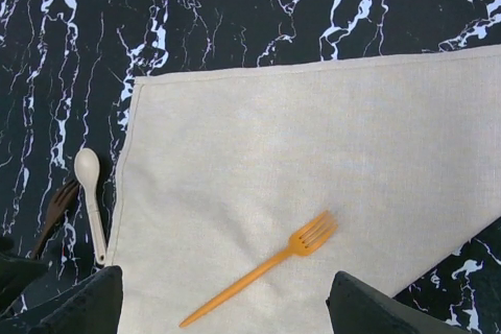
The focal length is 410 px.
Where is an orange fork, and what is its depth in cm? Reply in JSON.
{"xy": [315, 233], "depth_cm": 35.6}
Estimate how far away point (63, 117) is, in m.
0.504
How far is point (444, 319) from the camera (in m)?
0.312
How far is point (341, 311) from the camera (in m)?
0.134
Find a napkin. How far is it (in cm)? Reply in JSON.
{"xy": [416, 148], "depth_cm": 33.5}
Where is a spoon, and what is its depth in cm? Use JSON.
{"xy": [88, 169], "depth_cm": 46.6}
